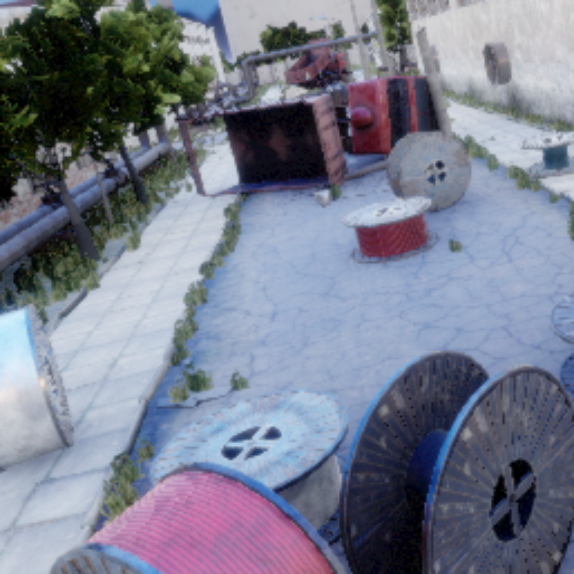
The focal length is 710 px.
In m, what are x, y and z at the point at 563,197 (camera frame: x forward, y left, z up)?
(16.49, -6.82, 2.20)

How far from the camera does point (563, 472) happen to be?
6.04 meters

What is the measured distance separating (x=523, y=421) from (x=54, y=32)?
60.9 ft

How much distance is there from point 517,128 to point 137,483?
2315 centimetres

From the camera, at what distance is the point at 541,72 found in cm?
2656

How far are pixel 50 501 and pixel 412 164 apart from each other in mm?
11528

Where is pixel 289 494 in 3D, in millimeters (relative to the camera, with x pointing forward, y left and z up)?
(7449, -106, -1991)

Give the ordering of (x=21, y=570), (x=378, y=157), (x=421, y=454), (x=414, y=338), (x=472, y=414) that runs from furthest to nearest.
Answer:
(x=378, y=157) > (x=414, y=338) > (x=21, y=570) > (x=421, y=454) > (x=472, y=414)

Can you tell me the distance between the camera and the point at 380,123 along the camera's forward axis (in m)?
26.1

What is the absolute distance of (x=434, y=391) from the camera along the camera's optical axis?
242 inches

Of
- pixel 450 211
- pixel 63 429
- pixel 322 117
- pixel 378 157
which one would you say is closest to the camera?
pixel 63 429

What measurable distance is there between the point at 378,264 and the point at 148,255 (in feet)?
28.1

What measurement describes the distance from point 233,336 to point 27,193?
20719mm

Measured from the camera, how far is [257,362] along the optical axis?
12337mm

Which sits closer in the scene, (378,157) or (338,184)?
(338,184)

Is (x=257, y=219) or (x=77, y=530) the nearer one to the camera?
(x=77, y=530)

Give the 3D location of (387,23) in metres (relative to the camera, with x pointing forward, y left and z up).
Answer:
(71.20, -10.52, 27.53)

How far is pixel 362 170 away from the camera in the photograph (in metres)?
25.5

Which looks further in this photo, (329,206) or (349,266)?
(329,206)

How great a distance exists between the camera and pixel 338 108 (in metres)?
31.3

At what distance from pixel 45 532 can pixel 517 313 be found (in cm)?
704

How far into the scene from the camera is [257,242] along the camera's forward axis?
2018 centimetres

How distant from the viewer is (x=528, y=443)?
18.6 ft
